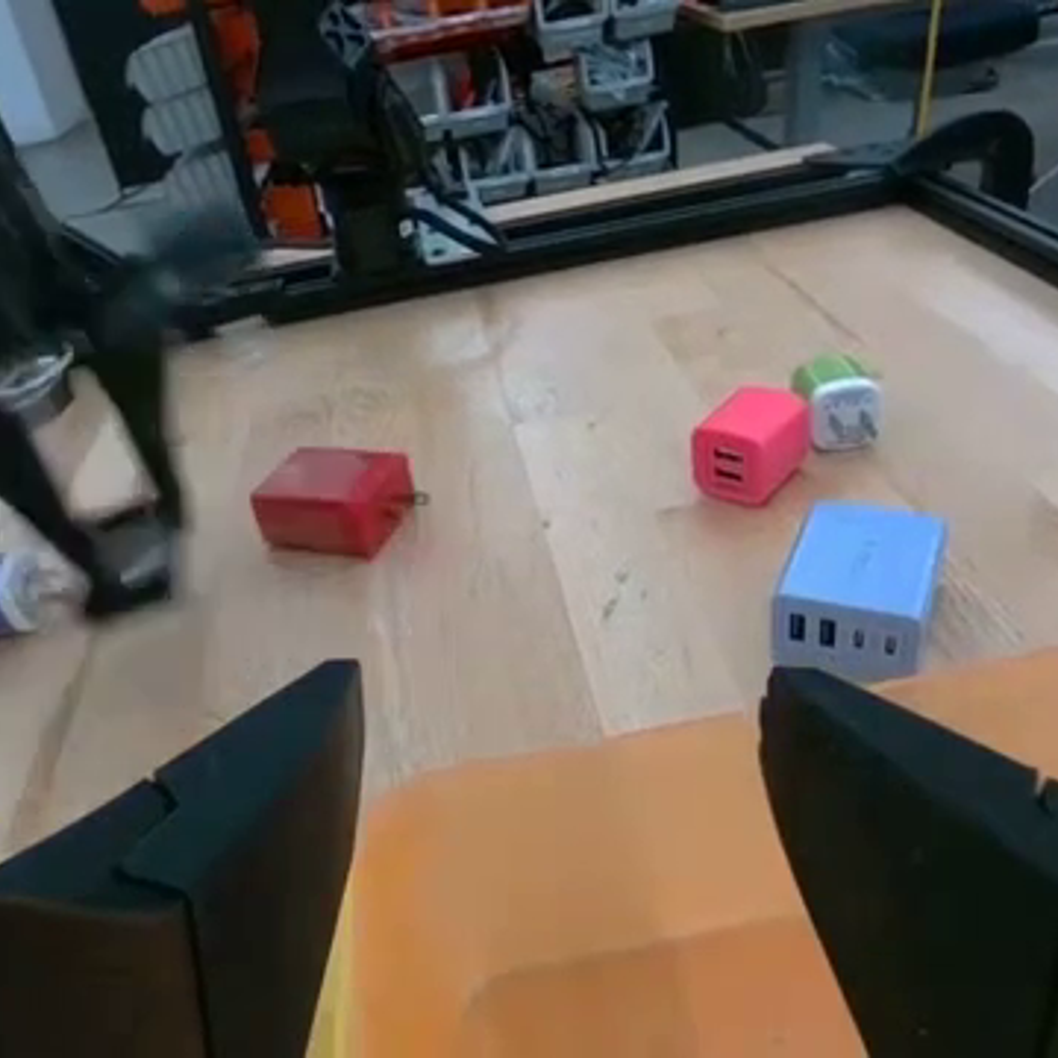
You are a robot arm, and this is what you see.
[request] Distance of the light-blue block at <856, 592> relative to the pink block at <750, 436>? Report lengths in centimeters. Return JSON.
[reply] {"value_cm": 9.5}
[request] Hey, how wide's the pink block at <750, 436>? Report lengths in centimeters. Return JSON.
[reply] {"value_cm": 4.8}
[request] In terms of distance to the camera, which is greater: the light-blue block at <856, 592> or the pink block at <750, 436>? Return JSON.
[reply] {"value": "pink block"}
